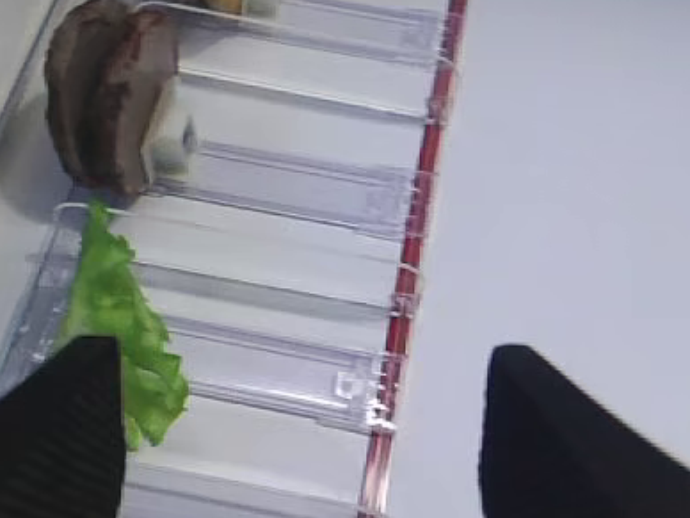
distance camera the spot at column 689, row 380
42.7 cm
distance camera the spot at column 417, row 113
48.3 cm
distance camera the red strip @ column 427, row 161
47.0 cm
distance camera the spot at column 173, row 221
44.7 cm
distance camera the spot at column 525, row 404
10.3 cm
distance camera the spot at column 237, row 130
47.2 cm
